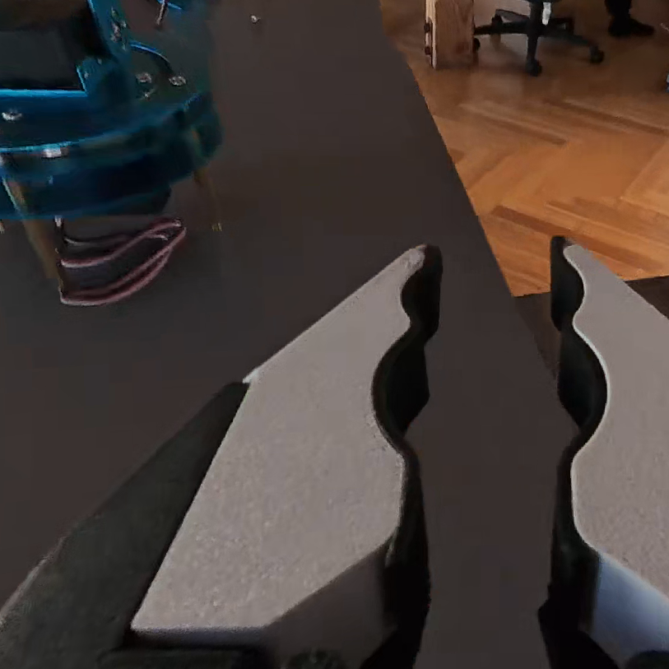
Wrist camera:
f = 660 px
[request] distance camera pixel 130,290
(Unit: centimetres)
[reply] 32.0 centimetres
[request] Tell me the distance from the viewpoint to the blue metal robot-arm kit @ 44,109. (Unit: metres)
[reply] 0.285 metres
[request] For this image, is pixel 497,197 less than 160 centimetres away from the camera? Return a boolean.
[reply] false
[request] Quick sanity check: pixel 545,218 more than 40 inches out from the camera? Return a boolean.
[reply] true
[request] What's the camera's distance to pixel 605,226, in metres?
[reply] 2.056 metres
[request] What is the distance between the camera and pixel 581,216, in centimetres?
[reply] 210.2 centimetres
